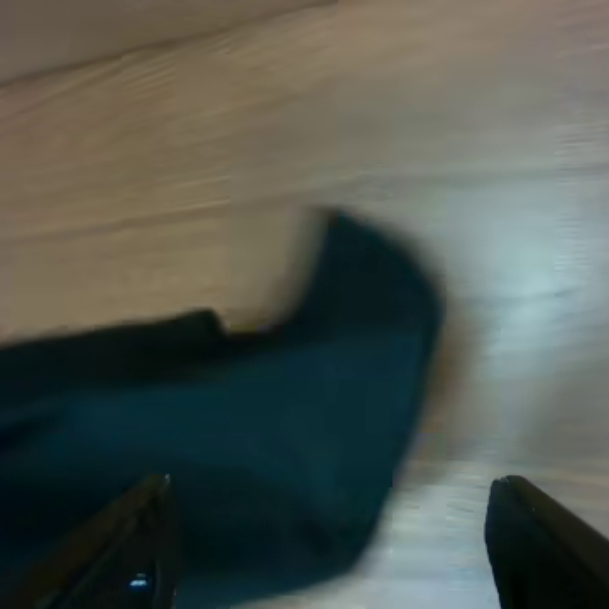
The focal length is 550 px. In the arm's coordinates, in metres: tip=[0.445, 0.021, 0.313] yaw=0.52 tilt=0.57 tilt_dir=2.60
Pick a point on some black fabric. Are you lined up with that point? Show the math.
Black fabric: pixel (322, 386)
Spot straight below the gripper: (467, 377)
Offset right in the image ≈ -0.103 m
Offset up in the image ≈ -0.009 m
Image right, in the arm's axes = (cos(yaw), sin(yaw)) = (cos(0.52), sin(0.52)) = (0.868, 0.497)
Image up, in the arm's axes = (-sin(yaw), cos(yaw)) = (-0.497, 0.868)
Move = offset right * image right + offset up * image up = -0.103 * (0.868, 0.497) + (-0.009) * (-0.497, 0.868) = (-0.085, -0.059) m
New position = tip + move = (0.445, 0.021) + (-0.085, -0.059) = (0.360, -0.038) m
Length of the move = sqrt((-0.085)^2 + (-0.059)^2) = 0.103 m
Lined up (within 0.02 m)? 0.103 >= 0.02, so no
